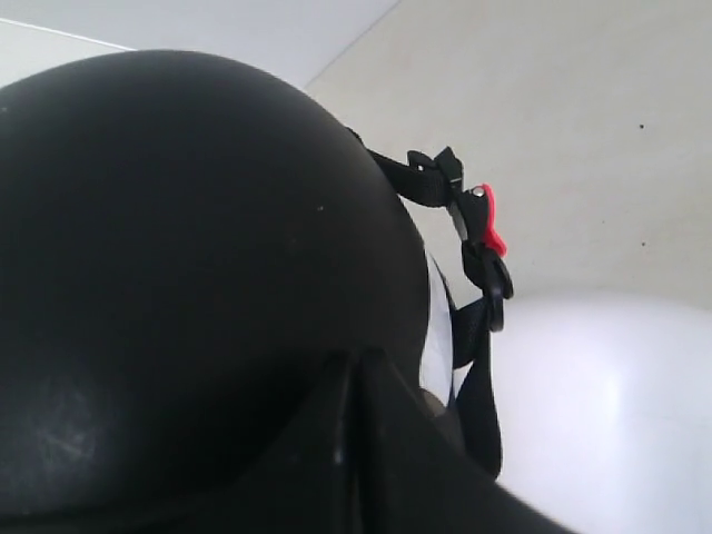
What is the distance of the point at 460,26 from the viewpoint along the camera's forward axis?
58.8 cm

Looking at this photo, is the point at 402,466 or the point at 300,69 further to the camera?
the point at 300,69

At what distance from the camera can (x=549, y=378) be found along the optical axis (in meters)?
0.278

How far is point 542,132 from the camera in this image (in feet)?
1.485

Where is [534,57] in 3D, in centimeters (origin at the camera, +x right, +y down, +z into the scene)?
(15.6, -16.0, 47.7)

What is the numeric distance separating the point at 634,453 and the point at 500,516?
0.235 metres

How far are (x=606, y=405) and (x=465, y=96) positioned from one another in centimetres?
37.5

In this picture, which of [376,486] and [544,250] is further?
[544,250]

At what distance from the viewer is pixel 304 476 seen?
2.80 inches

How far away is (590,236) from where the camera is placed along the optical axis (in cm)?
39.3

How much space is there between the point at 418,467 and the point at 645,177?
34.7 centimetres

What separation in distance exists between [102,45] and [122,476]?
2.696ft

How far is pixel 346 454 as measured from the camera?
0.258ft

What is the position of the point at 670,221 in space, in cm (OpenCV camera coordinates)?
(19.4, -1.2, 34.0)

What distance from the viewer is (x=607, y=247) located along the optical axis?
0.378 m

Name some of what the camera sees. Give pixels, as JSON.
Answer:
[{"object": "small red buckle", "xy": [488, 223]}]

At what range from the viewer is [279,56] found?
2.725ft

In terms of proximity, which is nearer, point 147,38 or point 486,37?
point 486,37
